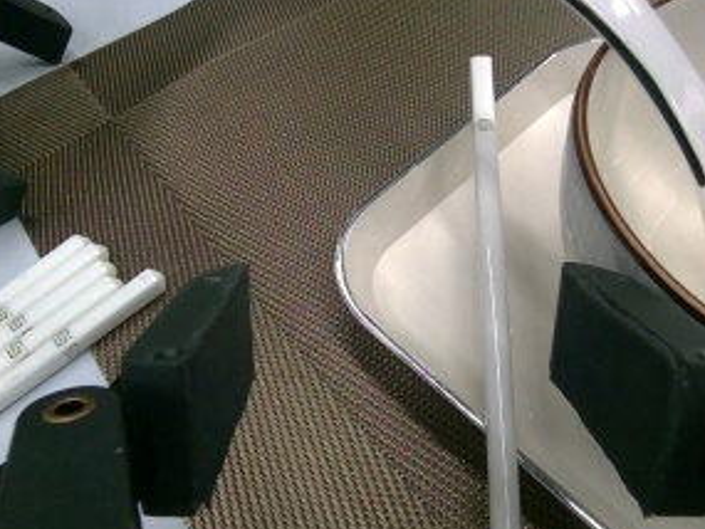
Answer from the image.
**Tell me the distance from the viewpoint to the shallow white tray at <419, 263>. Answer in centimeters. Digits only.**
16.7

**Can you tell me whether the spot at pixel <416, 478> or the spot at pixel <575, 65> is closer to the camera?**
spot at pixel <416, 478>

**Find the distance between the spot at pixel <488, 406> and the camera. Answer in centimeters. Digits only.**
12.0

